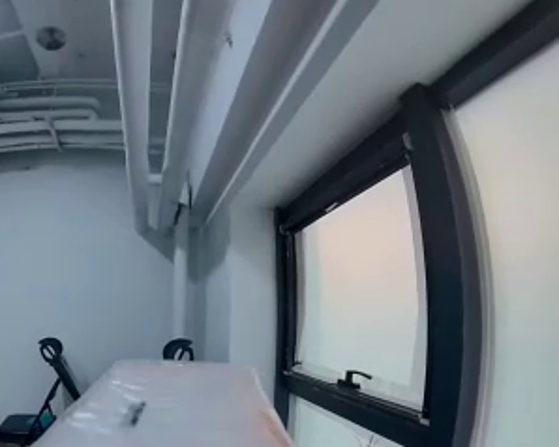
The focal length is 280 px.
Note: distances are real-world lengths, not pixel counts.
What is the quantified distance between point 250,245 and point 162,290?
3.926ft

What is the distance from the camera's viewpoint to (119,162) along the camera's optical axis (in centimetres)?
245.5

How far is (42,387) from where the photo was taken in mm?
1490

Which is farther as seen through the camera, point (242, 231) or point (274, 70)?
point (242, 231)

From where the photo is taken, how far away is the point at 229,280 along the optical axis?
1434 millimetres

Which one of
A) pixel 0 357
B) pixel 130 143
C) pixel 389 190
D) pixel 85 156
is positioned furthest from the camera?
pixel 85 156

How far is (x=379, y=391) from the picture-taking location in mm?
873

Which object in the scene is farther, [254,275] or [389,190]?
[254,275]

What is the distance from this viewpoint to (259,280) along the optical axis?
57.45 inches

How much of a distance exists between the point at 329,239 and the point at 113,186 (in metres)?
2.04

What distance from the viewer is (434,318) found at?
0.70 meters

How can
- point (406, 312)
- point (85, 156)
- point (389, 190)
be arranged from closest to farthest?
point (406, 312) < point (389, 190) < point (85, 156)

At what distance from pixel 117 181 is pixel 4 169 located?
3.848 feet

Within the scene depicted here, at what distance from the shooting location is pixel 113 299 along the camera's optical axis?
202.1 cm

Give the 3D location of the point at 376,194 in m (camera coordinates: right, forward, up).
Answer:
(0.330, 1.047, 0.105)

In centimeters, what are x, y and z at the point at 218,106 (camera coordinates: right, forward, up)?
(-23.8, 126.2, 52.2)

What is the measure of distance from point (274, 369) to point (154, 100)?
7.900 ft

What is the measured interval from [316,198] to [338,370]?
0.72m

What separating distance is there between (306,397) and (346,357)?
0.28 m

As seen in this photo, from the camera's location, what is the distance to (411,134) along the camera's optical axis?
836 mm

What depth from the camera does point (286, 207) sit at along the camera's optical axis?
1574 mm

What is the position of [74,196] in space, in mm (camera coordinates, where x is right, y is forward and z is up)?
(-1785, 2167, 357)
